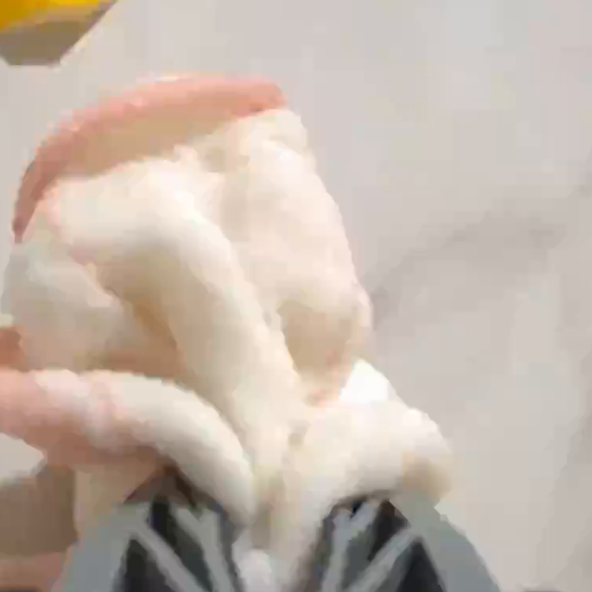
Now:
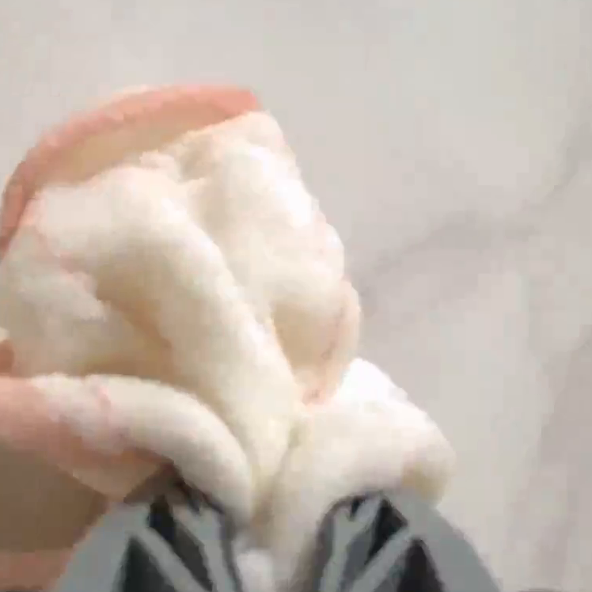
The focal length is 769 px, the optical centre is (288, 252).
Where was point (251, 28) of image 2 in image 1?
[260, 56]
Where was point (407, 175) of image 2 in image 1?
[425, 183]
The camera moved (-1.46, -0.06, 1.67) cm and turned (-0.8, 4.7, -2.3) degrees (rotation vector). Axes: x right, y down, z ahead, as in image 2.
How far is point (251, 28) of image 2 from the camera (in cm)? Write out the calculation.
Same point in image 1: (260, 56)
Lens distortion: small
With the camera's turn undone = (260, 56) rotated by (0.8, -4.7, 2.3) degrees = (205, 41)
Parallax in x = 205 - 251 = -46 px
Pixels from centre = 205 - 288 = -83 px
Depth = (focal length * move right - pixels from centre * move ahead) / parallax = (769 * (-1.46) - (-83) * 1.67) / (-46) = (-1122.74 - (-138.61)) / (-46) = -984.13 / (-46) = 21.4 cm
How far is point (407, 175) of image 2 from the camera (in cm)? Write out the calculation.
Same point in image 1: (425, 183)
Lens distortion: small
With the camera's turn undone = (425, 183) rotated by (0.8, -4.7, 2.3) degrees = (364, 177)
Parallax in x = 364 - 407 = -43 px
Pixels from centre = 364 - 288 = 76 px
Depth = (focal length * move right - pixels from centre * move ahead) / parallax = (769 * (-1.46) - 76 * 1.67) / (-43) = (-1122.74 - 126.92) / (-43) = -1249.66 / (-43) = 29.1 cm
